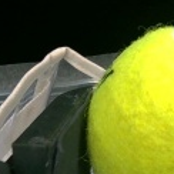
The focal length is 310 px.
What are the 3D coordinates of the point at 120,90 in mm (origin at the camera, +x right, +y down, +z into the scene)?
(8, 1, 77)

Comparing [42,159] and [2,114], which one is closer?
[42,159]

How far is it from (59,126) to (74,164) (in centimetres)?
1.1

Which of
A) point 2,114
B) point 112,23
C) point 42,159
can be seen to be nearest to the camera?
point 42,159

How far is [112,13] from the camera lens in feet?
4.20

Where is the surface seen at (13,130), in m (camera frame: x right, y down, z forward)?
(-0.049, 0.030, 0.235)

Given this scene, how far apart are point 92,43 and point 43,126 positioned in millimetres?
1298

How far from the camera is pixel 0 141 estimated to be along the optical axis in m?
0.22

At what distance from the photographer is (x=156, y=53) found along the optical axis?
0.07 metres

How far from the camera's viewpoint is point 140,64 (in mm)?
75

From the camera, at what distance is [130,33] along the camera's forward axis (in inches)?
54.16

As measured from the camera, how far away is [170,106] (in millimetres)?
66

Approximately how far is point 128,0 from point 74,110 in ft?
4.05

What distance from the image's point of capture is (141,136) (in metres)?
0.07

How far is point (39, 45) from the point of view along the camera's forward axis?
130.1cm

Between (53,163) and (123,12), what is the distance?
1267 millimetres

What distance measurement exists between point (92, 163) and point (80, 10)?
1187mm

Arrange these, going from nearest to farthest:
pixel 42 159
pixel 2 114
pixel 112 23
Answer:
pixel 42 159 → pixel 2 114 → pixel 112 23

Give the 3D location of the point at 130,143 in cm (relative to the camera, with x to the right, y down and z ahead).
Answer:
(1.0, 1.3, 7.3)

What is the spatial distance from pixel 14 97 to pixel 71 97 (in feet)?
0.36

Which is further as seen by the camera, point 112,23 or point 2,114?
point 112,23

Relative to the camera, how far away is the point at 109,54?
1.42 metres

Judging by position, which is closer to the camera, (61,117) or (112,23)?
(61,117)
